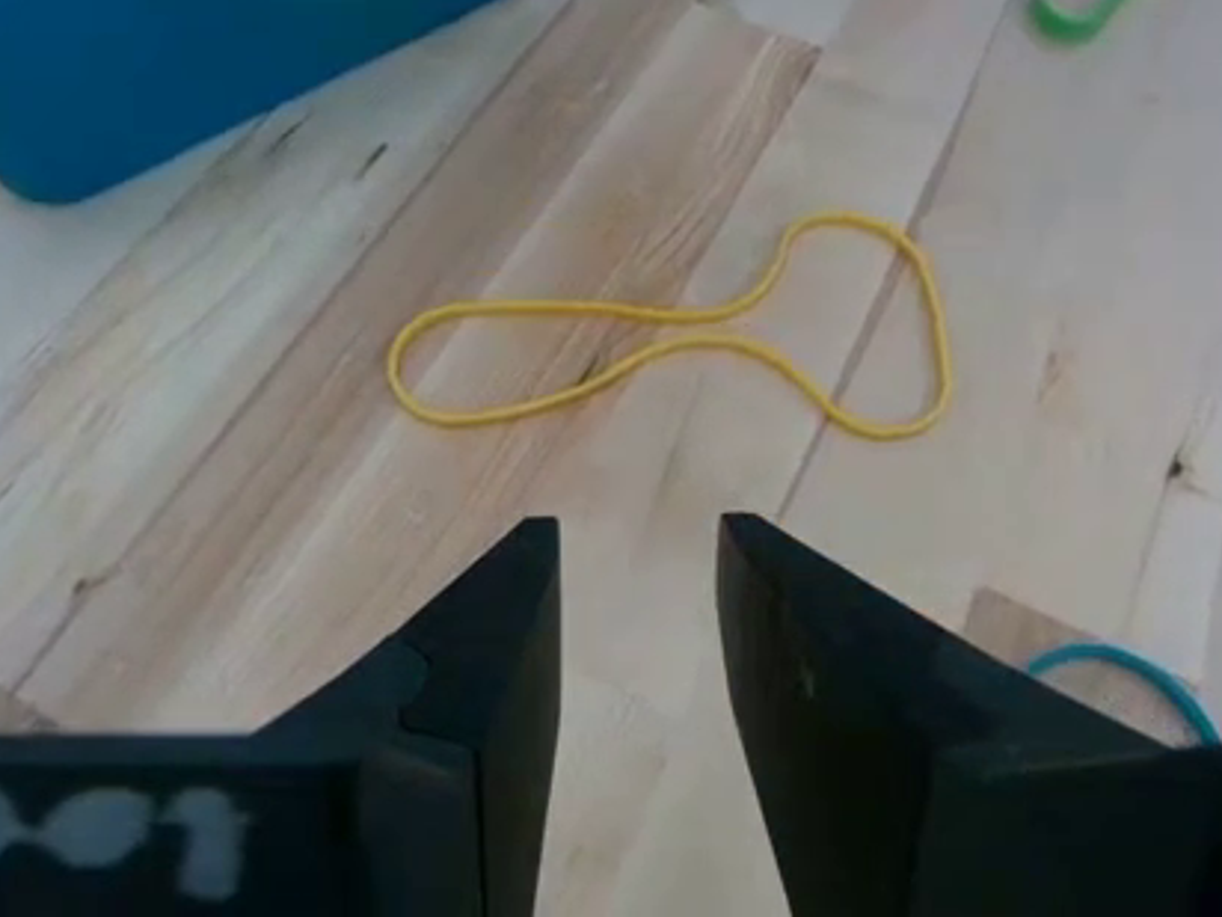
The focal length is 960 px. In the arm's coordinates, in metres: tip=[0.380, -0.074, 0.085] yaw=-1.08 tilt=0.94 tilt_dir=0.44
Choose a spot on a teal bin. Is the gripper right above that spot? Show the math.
Teal bin: pixel (90, 66)
Going straight down, the gripper lands at: (582, 757)
Error right in the image ~ -0.118 m
Error up in the image ~ 0.144 m
Image right, in the arm's axes = (cos(yaw), sin(yaw)) = (cos(-1.08), sin(-1.08)) = (0.471, -0.882)
Image up, in the arm's axes = (-sin(yaw), cos(yaw)) = (0.882, 0.471)
Move = error right * image right + error up * image up = -0.118 * (0.471, -0.882) + 0.144 * (0.882, 0.471) = (0.071, 0.172) m
Target = tip + move = (0.380, -0.074) + (0.071, 0.172) = (0.451, 0.098) m
Distance to move = sqrt(0.071**2 + 0.172**2) = 0.186 m
Lined up (within 0.02 m)? 0.186 >= 0.02, so no
